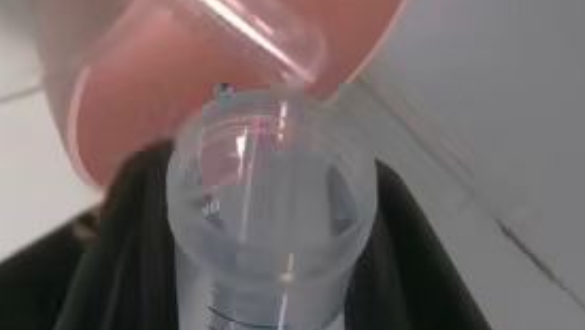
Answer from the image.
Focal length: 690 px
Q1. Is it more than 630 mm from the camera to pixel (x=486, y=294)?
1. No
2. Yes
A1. 1

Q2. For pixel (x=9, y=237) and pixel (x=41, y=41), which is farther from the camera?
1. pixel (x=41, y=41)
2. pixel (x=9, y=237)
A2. 2

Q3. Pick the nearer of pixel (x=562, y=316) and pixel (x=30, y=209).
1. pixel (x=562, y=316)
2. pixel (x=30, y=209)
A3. 2

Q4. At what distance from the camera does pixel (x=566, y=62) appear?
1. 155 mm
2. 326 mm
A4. 2

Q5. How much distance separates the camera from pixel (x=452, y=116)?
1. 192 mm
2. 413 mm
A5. 2

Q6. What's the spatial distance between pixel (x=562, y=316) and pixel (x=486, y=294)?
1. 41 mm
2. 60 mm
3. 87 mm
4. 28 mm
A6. 2

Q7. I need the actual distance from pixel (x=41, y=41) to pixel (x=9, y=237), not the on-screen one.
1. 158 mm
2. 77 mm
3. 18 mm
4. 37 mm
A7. 1

